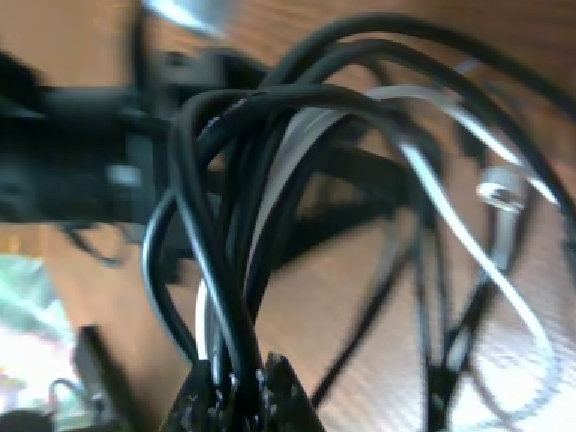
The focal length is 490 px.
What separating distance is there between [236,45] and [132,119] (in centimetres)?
31.3

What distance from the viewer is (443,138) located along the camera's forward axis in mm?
291

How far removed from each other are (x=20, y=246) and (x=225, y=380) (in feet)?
3.28

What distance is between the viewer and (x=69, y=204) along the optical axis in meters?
0.17

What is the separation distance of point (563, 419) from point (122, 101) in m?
0.24

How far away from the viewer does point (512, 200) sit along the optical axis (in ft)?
0.84

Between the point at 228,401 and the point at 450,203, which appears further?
the point at 450,203

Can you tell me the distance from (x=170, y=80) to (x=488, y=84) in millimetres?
174

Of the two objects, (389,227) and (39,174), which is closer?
(39,174)

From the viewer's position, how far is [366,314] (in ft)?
1.04

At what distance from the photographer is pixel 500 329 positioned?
0.26 meters

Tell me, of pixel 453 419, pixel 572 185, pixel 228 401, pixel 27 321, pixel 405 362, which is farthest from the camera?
pixel 27 321

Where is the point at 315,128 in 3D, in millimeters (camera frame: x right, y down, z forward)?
(7, -23, 129)

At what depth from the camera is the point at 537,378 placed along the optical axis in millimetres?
240

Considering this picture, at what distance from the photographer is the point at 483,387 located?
0.26 m

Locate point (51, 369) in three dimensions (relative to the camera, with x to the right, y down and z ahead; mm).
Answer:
(-551, 359, 1069)

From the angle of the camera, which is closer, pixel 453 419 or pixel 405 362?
pixel 453 419

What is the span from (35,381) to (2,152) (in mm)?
1101

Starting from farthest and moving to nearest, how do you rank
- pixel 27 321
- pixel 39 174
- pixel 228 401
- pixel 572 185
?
pixel 27 321
pixel 572 185
pixel 39 174
pixel 228 401

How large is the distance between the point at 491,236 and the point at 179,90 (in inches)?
6.89

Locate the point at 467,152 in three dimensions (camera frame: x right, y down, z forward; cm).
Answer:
(9.7, -3.5, 27.9)

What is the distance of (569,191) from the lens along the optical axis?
239mm

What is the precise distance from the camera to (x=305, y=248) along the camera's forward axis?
0.19 metres
